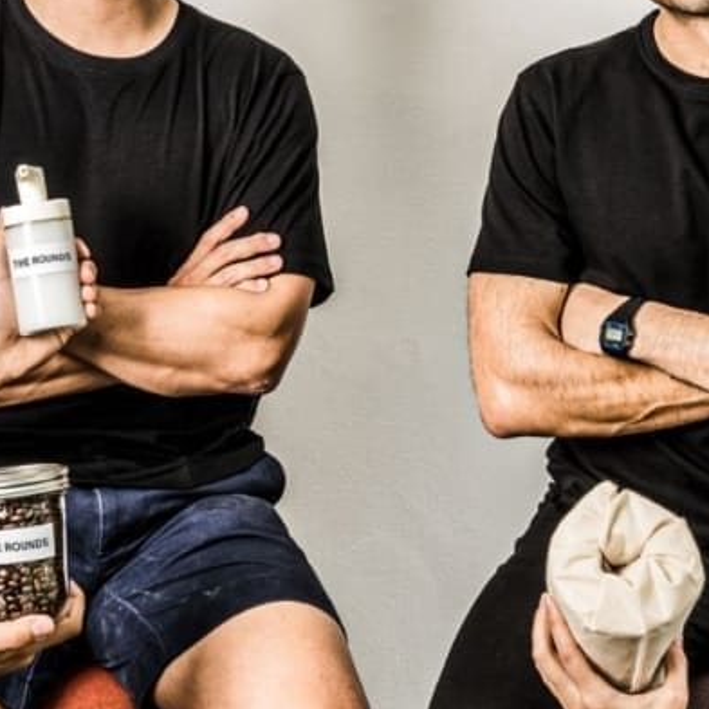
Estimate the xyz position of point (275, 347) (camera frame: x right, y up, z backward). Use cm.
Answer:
(-9, 1, -221)

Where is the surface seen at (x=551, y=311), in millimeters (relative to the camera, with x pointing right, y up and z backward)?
(233, 51, -2265)

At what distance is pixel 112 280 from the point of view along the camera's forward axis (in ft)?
7.63

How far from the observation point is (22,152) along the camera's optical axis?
2.30 metres

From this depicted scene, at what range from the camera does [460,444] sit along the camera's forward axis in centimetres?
279

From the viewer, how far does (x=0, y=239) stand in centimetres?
198

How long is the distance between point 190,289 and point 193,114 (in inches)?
10.3

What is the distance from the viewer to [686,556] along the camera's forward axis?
143cm

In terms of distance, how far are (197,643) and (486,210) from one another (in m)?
0.65

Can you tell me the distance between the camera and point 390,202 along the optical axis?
9.01 ft

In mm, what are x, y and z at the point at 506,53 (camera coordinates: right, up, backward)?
(216, 428, -2712)

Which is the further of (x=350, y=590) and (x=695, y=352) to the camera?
(x=350, y=590)

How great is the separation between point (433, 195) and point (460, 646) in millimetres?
787

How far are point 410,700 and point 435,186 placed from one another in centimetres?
76

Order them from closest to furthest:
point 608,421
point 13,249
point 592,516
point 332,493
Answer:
point 592,516 < point 13,249 < point 608,421 < point 332,493

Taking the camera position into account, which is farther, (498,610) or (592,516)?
(498,610)

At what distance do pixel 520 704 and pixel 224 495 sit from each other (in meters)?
0.46

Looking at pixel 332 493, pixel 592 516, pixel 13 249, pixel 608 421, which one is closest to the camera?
pixel 592 516

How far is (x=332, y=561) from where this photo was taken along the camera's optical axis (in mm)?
2822

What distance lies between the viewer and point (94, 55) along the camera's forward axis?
2354mm

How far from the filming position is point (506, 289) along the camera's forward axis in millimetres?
2282

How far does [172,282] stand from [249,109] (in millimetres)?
247

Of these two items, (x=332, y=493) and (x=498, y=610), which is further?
(x=332, y=493)
